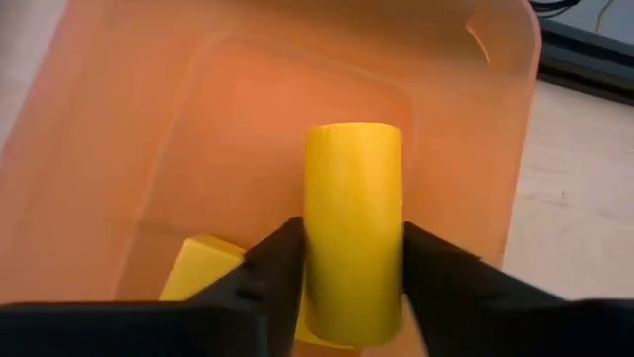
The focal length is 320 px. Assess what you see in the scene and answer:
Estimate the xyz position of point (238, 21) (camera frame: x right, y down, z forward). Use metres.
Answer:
(-0.039, -0.076, 0.152)

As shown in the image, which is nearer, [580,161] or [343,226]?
[343,226]

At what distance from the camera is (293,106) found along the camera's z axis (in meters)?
0.151

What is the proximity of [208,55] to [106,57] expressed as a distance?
0.044m

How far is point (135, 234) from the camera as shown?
0.134m

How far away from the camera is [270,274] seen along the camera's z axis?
0.224ft

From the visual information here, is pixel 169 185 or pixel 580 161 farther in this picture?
pixel 580 161

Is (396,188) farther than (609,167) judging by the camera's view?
No

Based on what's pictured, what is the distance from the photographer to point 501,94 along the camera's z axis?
0.544 feet

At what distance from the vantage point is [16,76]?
13.6cm

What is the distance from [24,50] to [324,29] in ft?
0.435

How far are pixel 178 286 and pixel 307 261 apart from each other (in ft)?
0.153

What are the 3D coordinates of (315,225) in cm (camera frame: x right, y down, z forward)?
(-0.1, 1.3, 9.4)

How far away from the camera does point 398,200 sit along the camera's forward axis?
0.096 metres

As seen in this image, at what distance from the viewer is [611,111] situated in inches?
6.86

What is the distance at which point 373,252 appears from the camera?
8.9 cm

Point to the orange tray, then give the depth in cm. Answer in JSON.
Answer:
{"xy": [466, 149], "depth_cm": 15.9}

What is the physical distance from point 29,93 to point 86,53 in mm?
29
